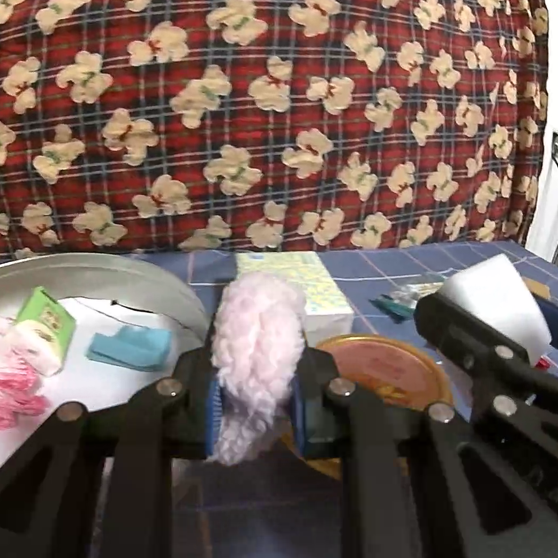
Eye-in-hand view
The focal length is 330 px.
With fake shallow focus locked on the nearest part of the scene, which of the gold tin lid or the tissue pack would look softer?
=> The tissue pack
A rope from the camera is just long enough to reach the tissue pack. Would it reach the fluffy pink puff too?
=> Yes
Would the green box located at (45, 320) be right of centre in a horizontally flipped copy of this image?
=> Yes
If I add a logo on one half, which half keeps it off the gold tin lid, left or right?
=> Left
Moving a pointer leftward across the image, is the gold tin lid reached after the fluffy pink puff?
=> No
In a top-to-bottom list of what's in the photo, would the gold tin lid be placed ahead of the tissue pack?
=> No
